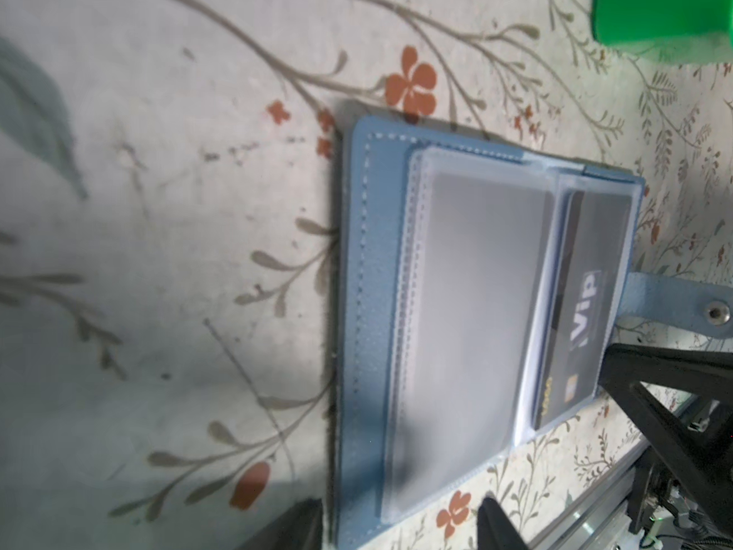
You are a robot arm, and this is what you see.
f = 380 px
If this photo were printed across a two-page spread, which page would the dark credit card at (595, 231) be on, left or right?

Right.

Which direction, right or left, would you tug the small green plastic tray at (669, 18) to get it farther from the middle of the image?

Right.

